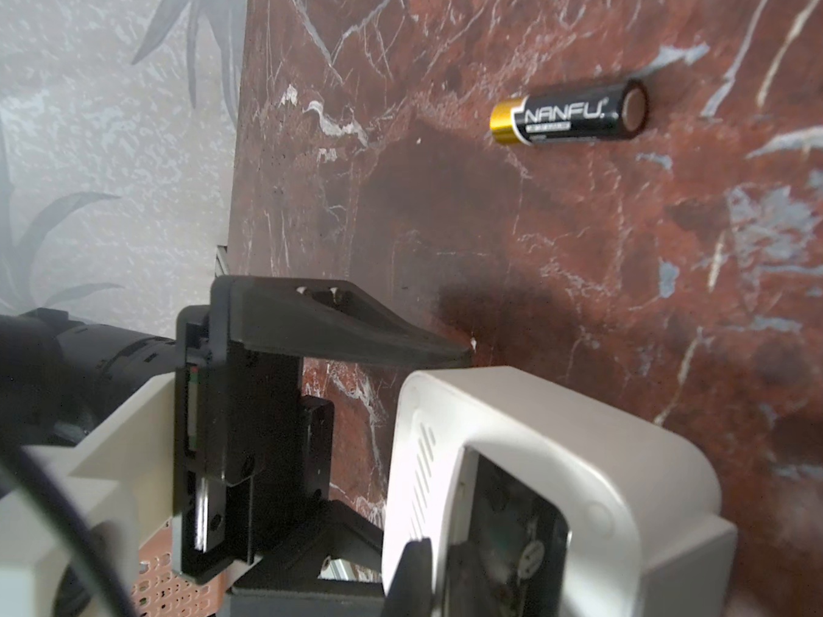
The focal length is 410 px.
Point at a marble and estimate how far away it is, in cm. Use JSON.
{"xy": [765, 273], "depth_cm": 9.1}
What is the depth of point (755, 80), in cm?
9.2
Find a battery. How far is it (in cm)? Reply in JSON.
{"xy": [603, 111], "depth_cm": 10.7}
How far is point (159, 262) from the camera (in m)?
0.621
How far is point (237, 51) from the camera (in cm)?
54.9
